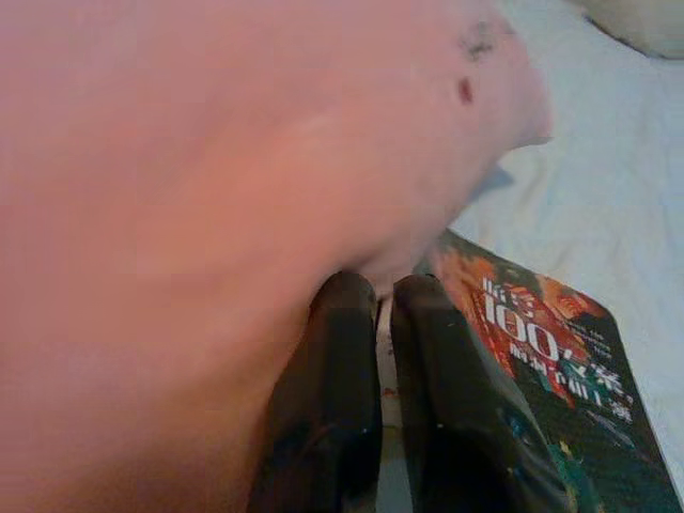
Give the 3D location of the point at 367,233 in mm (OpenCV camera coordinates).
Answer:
(5, -6, 104)

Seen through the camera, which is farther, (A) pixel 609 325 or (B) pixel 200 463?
(A) pixel 609 325

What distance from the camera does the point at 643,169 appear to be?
0.433 metres

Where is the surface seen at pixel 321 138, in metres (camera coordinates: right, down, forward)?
(-0.006, -0.028, 0.103)

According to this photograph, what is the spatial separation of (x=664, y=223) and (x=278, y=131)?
1.299 feet

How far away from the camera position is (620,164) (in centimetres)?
42.7

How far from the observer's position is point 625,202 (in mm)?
379

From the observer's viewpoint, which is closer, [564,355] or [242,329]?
[242,329]

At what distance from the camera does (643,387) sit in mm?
236

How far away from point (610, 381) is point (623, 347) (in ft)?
0.150

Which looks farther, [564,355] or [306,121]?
[564,355]

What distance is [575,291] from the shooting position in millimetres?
265

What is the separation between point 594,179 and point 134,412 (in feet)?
1.387

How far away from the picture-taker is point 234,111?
3.87 inches

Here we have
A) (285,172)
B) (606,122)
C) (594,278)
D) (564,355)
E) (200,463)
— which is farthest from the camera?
(606,122)

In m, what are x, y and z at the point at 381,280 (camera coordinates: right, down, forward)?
(0.009, 0.006, 0.112)

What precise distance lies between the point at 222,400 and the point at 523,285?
0.702 feet

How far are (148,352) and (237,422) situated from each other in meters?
0.020

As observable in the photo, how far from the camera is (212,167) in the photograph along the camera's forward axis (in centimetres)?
9.3

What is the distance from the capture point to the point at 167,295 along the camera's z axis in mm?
82

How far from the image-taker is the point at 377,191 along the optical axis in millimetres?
109

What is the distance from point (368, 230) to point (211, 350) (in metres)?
0.045

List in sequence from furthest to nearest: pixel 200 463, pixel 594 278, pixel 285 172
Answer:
pixel 594 278 > pixel 285 172 > pixel 200 463
